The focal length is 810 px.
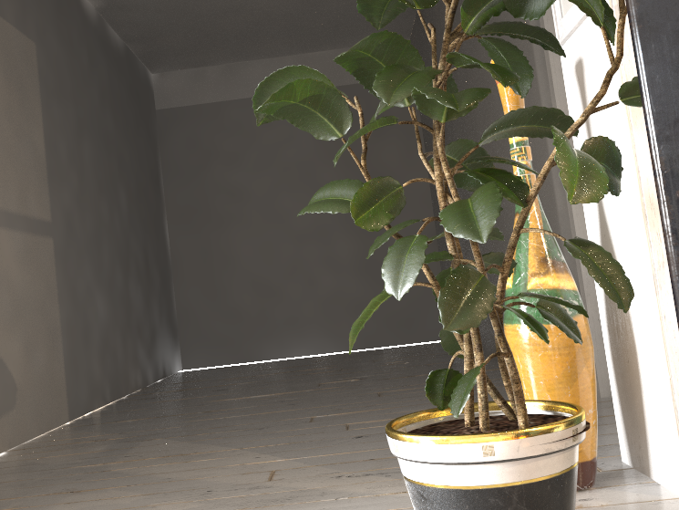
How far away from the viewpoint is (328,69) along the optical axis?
26.4 feet

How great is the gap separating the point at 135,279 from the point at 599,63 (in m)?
5.07

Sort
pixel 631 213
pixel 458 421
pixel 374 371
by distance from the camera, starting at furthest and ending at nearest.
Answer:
pixel 374 371 → pixel 631 213 → pixel 458 421

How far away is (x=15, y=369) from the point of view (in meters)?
3.99

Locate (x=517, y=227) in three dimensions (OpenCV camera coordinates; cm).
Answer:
(31, -5, 145)

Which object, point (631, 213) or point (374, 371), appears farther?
point (374, 371)

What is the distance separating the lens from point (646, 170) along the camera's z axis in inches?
75.5

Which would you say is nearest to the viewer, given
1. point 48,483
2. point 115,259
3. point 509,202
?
point 48,483

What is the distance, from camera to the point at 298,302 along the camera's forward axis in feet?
26.0

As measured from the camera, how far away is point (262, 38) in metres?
7.43

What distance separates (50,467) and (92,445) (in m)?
0.45

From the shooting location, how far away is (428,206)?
7969 mm

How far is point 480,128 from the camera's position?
196 inches

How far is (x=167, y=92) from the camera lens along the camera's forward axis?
8.05 meters

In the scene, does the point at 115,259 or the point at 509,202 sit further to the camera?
the point at 115,259

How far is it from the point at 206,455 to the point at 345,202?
177 cm

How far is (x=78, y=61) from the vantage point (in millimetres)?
5605

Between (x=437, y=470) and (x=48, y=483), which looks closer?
(x=437, y=470)

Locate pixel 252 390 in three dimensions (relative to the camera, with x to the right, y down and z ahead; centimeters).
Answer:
(-57, 88, 530)

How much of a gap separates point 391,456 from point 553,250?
0.99 metres

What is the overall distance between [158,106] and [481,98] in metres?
7.23

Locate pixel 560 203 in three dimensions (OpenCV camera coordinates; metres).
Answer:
(0.95, -0.22, 3.52)

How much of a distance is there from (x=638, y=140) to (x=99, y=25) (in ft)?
17.4
